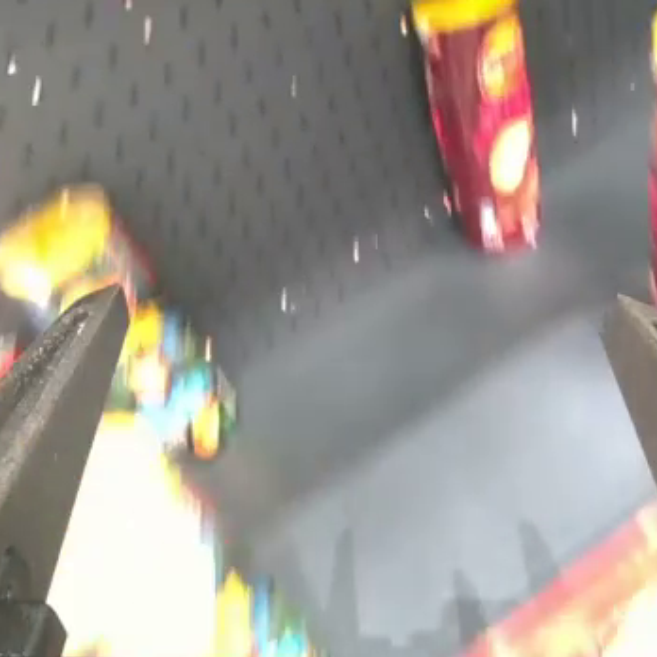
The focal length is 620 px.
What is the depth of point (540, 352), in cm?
44.4
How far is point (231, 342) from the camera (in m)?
0.508
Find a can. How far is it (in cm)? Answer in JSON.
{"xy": [469, 29], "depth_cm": 39.5}
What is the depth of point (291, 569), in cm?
39.1
